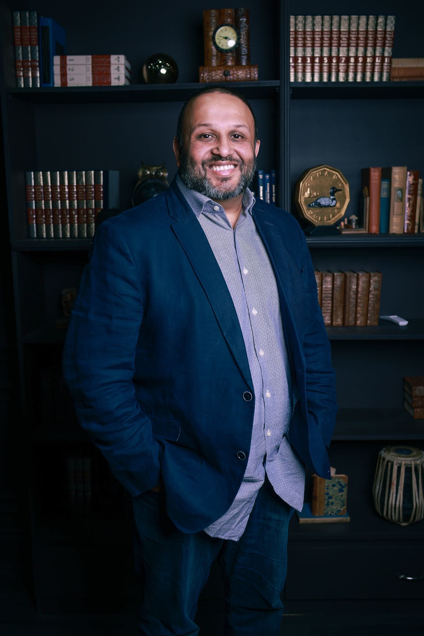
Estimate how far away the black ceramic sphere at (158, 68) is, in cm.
224.2
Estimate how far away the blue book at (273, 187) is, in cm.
230.9
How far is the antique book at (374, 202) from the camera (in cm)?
237.3
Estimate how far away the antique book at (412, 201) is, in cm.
234.6
